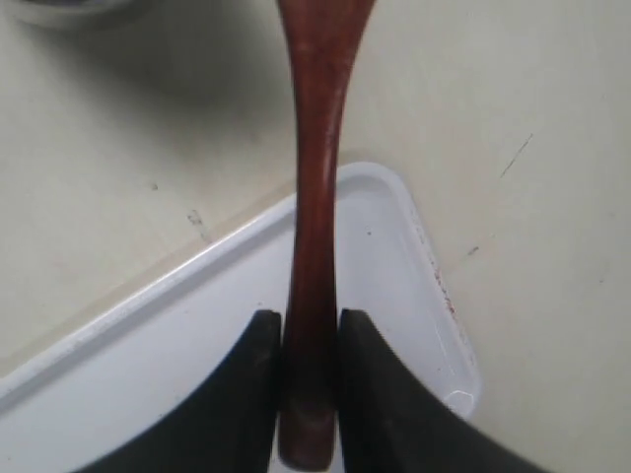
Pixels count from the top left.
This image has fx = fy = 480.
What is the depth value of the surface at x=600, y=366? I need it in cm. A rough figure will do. 36
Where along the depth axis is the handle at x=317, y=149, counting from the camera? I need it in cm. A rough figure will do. 9
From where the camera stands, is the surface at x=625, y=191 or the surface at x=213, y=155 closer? surface at x=213, y=155
